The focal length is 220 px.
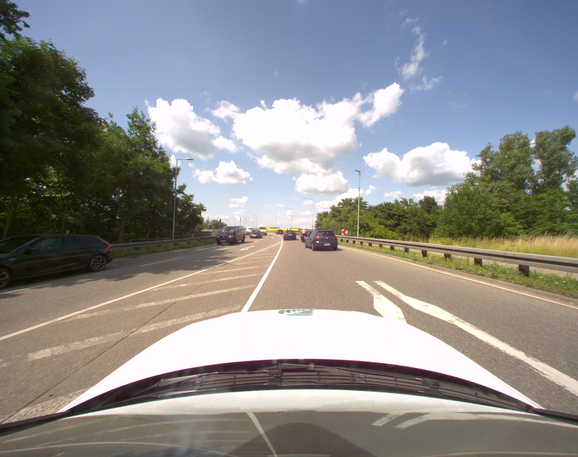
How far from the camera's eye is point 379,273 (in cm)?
730

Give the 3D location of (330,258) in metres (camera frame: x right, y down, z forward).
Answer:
(1.90, 1.57, 10.91)

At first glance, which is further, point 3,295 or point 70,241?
point 70,241

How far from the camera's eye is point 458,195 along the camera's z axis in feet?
140

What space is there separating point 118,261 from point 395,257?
41.2 ft

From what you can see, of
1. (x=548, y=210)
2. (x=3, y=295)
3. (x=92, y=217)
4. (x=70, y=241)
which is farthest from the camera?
(x=548, y=210)

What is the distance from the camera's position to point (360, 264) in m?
9.02

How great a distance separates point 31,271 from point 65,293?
245 centimetres

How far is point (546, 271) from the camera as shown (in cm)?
618

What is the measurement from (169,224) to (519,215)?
57.8 m

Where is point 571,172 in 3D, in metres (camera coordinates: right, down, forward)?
(47.81, -9.23, 37.15)

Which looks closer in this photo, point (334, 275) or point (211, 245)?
point (334, 275)

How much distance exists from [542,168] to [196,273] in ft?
251

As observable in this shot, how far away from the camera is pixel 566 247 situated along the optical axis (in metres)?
10.4

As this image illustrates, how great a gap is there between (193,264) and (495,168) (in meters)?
69.8

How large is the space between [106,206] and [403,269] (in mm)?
23402

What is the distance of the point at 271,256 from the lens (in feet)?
39.9

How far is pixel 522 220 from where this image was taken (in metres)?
38.9

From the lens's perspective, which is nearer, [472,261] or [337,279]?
[337,279]

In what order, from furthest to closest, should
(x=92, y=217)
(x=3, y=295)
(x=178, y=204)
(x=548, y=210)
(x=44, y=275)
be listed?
1. (x=548, y=210)
2. (x=178, y=204)
3. (x=92, y=217)
4. (x=44, y=275)
5. (x=3, y=295)

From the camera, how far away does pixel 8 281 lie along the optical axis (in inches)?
231

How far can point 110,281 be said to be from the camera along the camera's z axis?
21.8 feet

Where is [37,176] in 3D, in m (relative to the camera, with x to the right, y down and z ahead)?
(-11.11, -2.15, 9.39)
